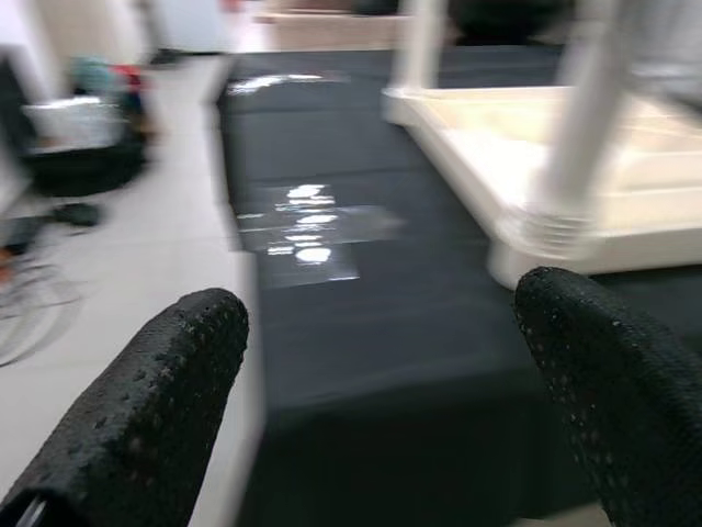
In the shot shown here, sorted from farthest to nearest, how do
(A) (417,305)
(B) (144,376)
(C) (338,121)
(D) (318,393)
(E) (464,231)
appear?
(C) (338,121)
(E) (464,231)
(A) (417,305)
(D) (318,393)
(B) (144,376)

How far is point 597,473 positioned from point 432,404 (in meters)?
0.155

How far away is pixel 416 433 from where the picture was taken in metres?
0.224

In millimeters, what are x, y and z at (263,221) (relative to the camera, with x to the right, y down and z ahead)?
(-75, -35, 368)

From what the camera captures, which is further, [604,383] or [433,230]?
[433,230]

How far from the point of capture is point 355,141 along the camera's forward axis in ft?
1.778

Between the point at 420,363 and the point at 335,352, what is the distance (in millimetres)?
47

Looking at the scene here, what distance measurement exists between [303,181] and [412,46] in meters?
0.211

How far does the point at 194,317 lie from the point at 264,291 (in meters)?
0.211

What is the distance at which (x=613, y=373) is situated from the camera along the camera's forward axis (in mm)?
70

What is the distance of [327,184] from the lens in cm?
43.4

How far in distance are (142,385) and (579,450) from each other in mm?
73

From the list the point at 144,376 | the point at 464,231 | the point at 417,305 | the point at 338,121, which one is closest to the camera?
the point at 144,376

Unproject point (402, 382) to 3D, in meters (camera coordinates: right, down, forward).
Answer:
(0.025, 0.062, 0.232)

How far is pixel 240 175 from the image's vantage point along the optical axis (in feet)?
1.469

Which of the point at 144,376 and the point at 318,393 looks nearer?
the point at 144,376

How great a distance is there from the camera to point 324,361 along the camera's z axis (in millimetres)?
241

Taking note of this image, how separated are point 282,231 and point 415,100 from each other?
10.72 inches

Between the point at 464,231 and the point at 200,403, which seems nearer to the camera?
the point at 200,403

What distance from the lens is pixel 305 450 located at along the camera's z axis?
0.217 meters

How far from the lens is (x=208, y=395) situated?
0.261ft

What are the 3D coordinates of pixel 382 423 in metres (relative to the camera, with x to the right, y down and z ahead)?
(0.014, 0.078, 0.218)

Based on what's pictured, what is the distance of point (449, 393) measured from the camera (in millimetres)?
229
